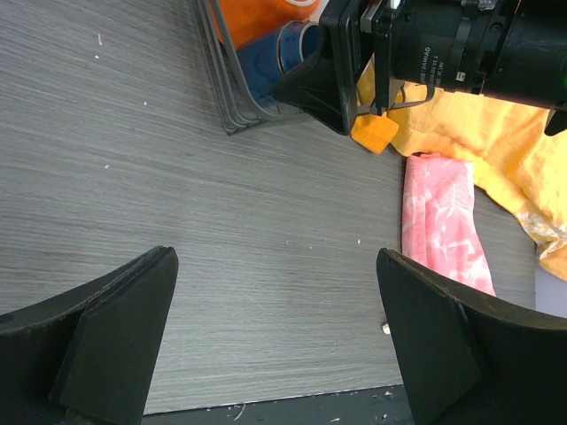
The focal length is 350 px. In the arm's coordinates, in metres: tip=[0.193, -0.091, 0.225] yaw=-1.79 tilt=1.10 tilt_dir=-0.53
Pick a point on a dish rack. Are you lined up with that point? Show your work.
Dish rack: at (241, 112)
Going straight down, the gripper lands at: (160, 259)
Gap right in the picture ≈ 0.070 m
Gap up in the picture ≈ 0.154 m
Picture right, in the arm's axes = (cos(yaw), sin(yaw)) = (cos(-1.79), sin(-1.79)) = (-0.217, -0.976)
Picture up, in the arm's axes = (-sin(yaw), cos(yaw)) = (0.976, -0.217)
Move = gap right × picture right + gap up × picture up = 0.070 × (-0.217, -0.976) + 0.154 × (0.976, -0.217) = (0.135, -0.102) m
Goal = tip + move = (0.193, -0.091) + (0.135, -0.102) = (0.328, -0.193) m
Length of the move = √(0.135² + (-0.102)²) = 0.169 m
Lined up (within 0.02 m)? 0.169 ≥ 0.02, so no
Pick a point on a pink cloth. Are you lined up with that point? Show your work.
Pink cloth: at (439, 238)
Going straight down, the gripper lands at: (160, 259)
Gap right in the picture ≈ 0.375 m
Gap up in the picture ≈ 0.031 m
Picture right, in the arm's axes = (cos(yaw), sin(yaw)) = (cos(-1.79), sin(-1.79)) = (-0.217, -0.976)
Picture up, in the arm's axes = (-sin(yaw), cos(yaw)) = (0.976, -0.217)
Move = gap right × picture right + gap up × picture up = 0.375 × (-0.217, -0.976) + 0.031 × (0.976, -0.217) = (-0.051, -0.373) m
Goal = tip + move = (0.193, -0.091) + (-0.051, -0.373) = (0.142, -0.464) m
Length of the move = √((-0.051)² + (-0.373)²) = 0.376 m
Lined up (within 0.02 m)? 0.376 ≥ 0.02, so no
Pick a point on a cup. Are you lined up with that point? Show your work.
Cup: at (270, 57)
Going straight down, the gripper lands at: (160, 259)
Gap right in the picture ≈ 0.053 m
Gap up in the picture ≈ 0.164 m
Picture right, in the arm's axes = (cos(yaw), sin(yaw)) = (cos(-1.79), sin(-1.79)) = (-0.217, -0.976)
Picture up, in the arm's axes = (-sin(yaw), cos(yaw)) = (0.976, -0.217)
Move = gap right × picture right + gap up × picture up = 0.053 × (-0.217, -0.976) + 0.164 × (0.976, -0.217) = (0.149, -0.087) m
Goal = tip + move = (0.193, -0.091) + (0.149, -0.087) = (0.342, -0.178) m
Length of the move = √(0.149² + (-0.087)²) = 0.173 m
Lined up (within 0.02 m)? 0.173 ≥ 0.02, so no
